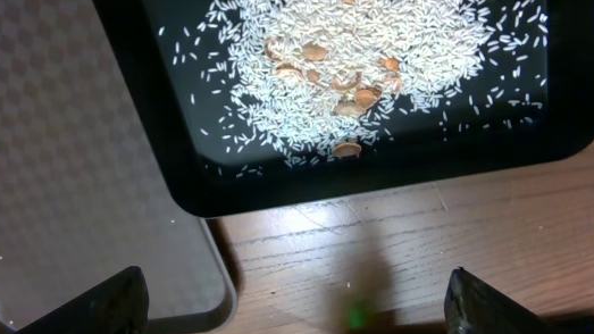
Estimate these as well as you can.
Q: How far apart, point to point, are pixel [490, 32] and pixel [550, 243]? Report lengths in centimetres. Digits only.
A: 17.1
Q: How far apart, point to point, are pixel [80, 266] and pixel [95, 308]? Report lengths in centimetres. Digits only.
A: 32.5
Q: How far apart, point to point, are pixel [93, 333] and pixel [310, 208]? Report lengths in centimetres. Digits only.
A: 22.7
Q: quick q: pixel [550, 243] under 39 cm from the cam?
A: Yes.
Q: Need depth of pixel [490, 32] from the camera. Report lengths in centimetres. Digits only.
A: 22.9
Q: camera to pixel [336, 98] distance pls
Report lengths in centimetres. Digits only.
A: 25.5
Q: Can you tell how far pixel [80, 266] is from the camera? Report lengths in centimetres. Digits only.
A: 34.8
